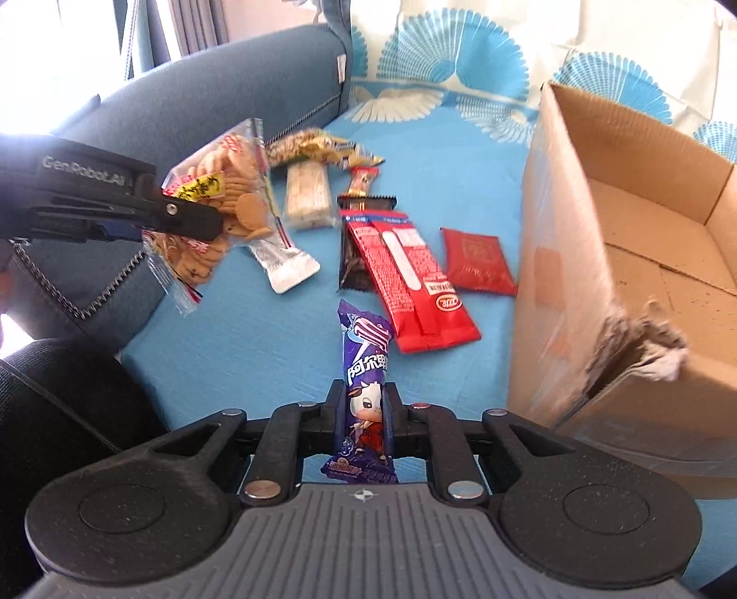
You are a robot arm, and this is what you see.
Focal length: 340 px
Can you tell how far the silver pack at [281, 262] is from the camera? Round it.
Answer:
It's roughly 26 cm from the lens.
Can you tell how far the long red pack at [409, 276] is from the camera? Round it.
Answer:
It's roughly 23 cm from the lens.
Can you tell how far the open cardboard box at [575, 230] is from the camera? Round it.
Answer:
It's roughly 12 cm from the lens.
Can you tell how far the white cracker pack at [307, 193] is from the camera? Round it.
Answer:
It's roughly 30 cm from the lens.
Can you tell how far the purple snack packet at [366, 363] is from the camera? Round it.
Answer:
It's roughly 14 cm from the lens.
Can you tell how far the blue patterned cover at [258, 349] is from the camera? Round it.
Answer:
It's roughly 23 cm from the lens.
